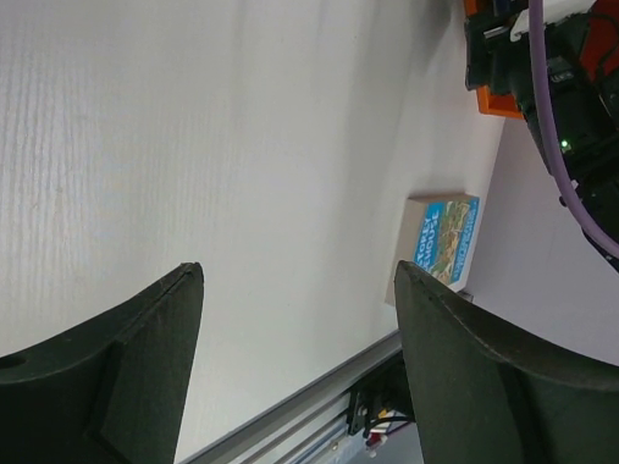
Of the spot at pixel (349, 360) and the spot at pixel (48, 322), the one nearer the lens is the spot at pixel (48, 322).
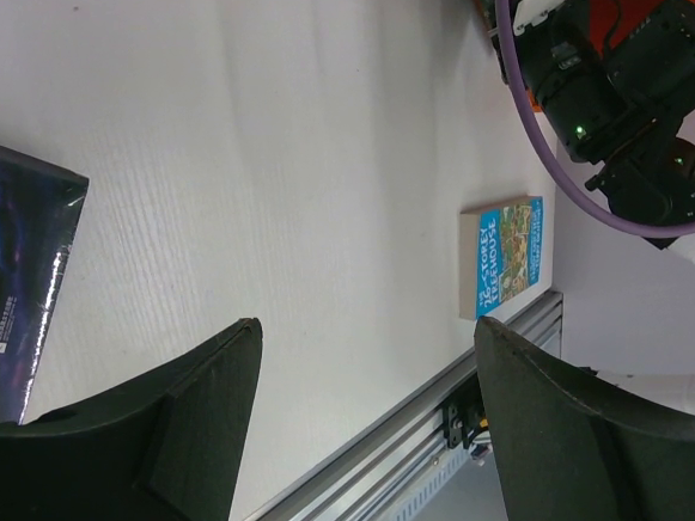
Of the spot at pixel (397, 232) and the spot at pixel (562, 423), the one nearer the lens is the spot at pixel (562, 423).
